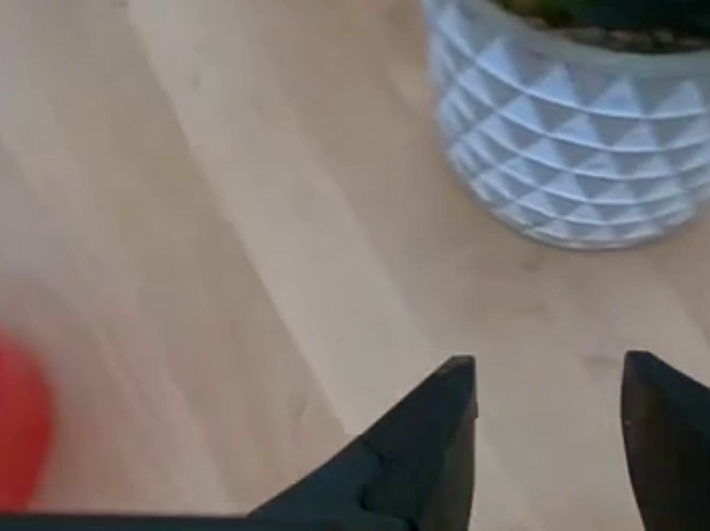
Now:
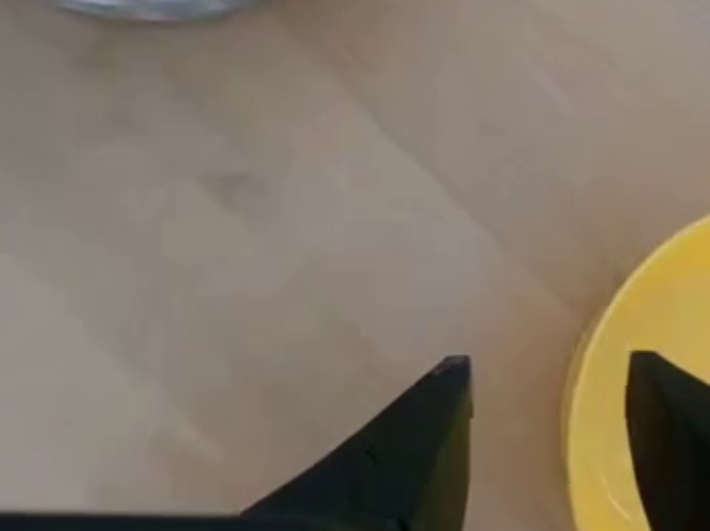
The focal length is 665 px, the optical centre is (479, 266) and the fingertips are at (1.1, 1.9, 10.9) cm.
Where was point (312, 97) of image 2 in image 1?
[660, 309]
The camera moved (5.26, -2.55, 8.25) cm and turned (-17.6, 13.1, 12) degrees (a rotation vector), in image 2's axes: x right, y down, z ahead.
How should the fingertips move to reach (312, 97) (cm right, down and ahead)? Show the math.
In image 1: (660, 309)
Lens distortion: small
Corrected for the turn = (660, 309) rotated by (17.6, -13.1, -12) degrees = (490, 81)
Shift in x = 490 - 312 = 178 px
Pixels from centre = 490 - 479 = 11 px
Depth = (focal length × move right - pixels from centre × move ahead) / shift = (665 × 5.26 - 11 × 8.25) / 178 = (3497.9 - 90.75) / 178 = 3407.15 / 178 = 19.1 cm
Right of the camera = (x - centre x) × depth / focal length = (312 - 479) × 19.1 / 665 = -4.8 cm
Down from the camera = (y - centre y) × depth / focal length = (97 - 266) × 19.1 / 665 = -4.9 cm
From the fingertips = (right, down, depth) - fingertips = (-4.8, -4.9, 19.1) - (1.1, 1.9, 10.9) = (-5.9, -6.8, 8.2) cm
Is that point where the fingertips would close? no
